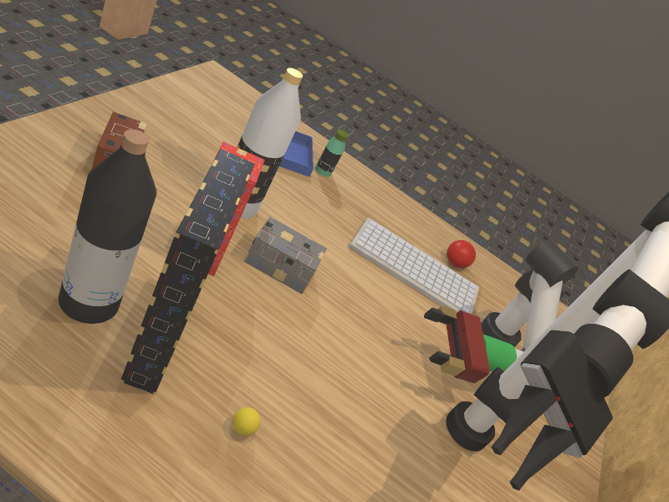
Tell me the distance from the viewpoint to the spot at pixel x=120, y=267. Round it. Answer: Roughly 86 cm
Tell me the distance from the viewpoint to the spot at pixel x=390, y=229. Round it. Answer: Roughly 146 cm
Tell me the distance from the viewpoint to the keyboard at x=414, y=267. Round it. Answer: Roughly 136 cm
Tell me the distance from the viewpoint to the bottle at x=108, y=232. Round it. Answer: Roughly 81 cm
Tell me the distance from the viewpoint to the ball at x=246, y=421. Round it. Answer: Roughly 87 cm
